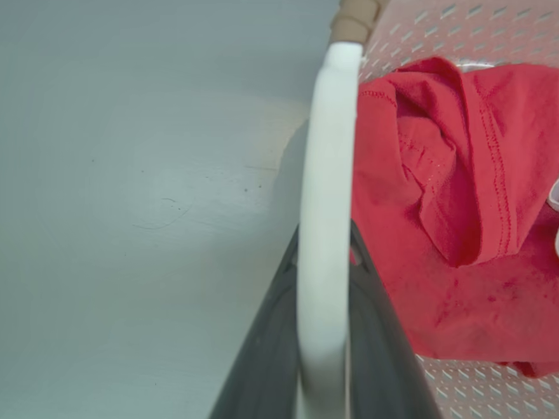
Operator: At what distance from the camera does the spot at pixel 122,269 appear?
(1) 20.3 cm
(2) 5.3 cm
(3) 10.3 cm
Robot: 1
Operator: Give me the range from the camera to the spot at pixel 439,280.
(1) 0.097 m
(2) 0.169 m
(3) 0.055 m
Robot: 2
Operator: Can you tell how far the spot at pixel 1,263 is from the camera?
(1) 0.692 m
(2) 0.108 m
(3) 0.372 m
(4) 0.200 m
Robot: 4
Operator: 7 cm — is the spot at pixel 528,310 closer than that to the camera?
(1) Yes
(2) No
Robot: 2
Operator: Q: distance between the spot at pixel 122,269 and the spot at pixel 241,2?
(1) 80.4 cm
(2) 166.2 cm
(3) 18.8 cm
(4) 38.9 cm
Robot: 3
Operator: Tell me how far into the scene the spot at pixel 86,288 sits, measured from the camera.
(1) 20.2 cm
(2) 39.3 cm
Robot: 1
